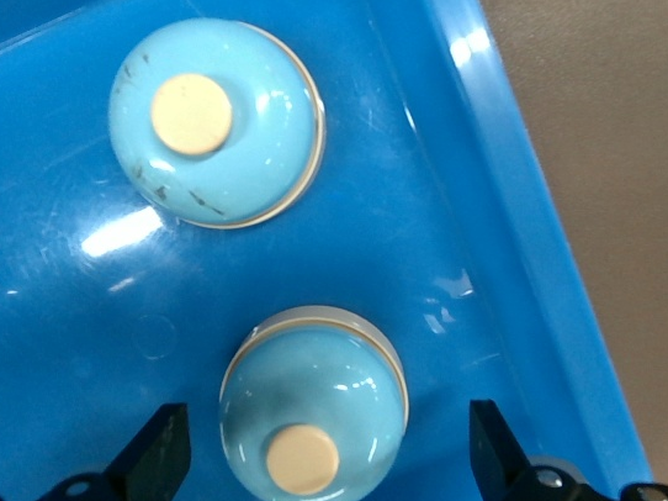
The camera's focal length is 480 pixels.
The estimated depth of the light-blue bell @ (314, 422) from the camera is 5.3 inches.
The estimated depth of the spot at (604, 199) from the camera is 6.4 inches.
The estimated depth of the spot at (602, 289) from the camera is 6.5 inches.
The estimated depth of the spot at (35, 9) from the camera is 6.0 inches.
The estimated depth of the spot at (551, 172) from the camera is 6.3 inches.
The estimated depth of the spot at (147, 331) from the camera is 6.8 inches.
